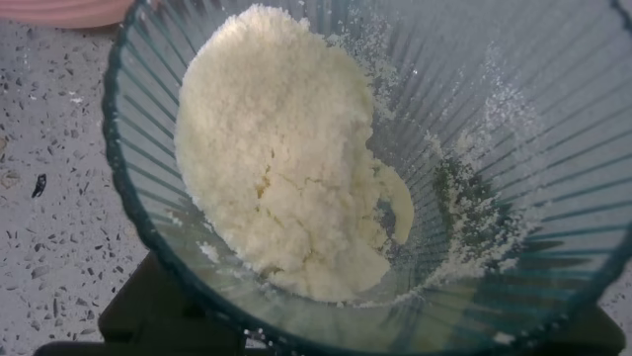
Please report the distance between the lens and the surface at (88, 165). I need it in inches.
~6.0 in
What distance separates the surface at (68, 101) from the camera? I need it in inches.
~6.1 in
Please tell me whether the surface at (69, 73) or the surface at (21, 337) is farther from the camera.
the surface at (69, 73)
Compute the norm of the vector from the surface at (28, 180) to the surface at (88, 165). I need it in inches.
~1.0 in
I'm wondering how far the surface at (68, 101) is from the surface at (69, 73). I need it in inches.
~0.6 in
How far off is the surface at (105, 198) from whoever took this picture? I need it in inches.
~5.9 in
